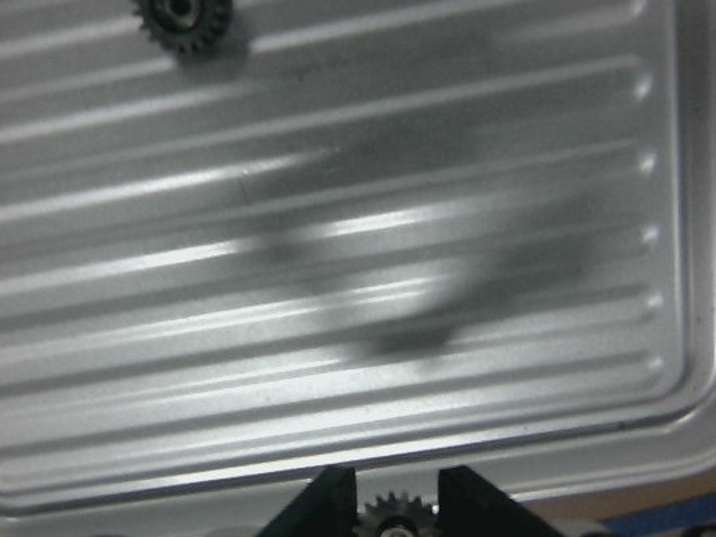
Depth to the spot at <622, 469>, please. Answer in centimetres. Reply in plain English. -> The estimated depth of the spot at <622, 469> from the camera is 17.6 centimetres.
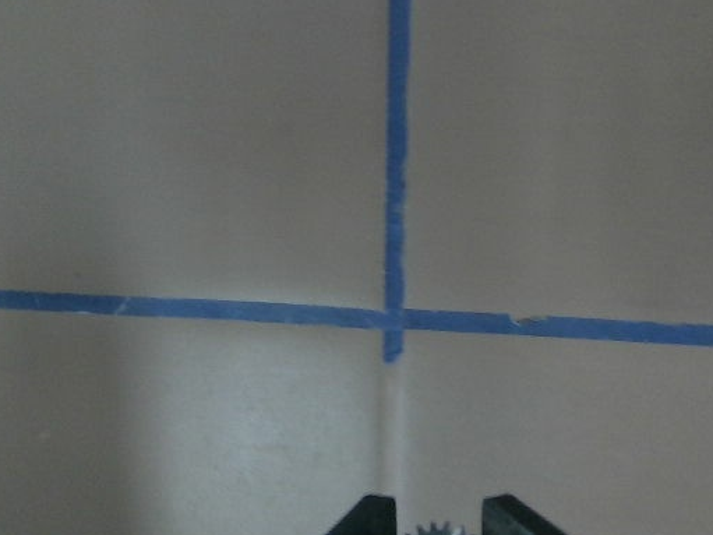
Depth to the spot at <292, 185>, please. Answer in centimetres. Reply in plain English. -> The estimated depth of the spot at <292, 185> from the camera is 30.7 centimetres.
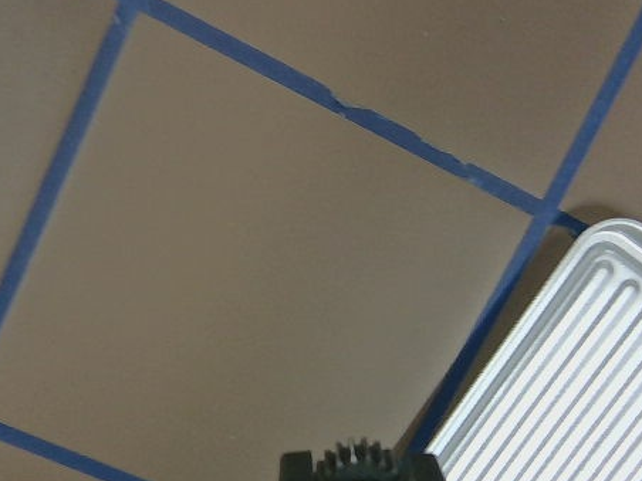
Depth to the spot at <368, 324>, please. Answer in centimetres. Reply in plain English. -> The estimated depth of the spot at <368, 324> from the camera is 36.5 centimetres.
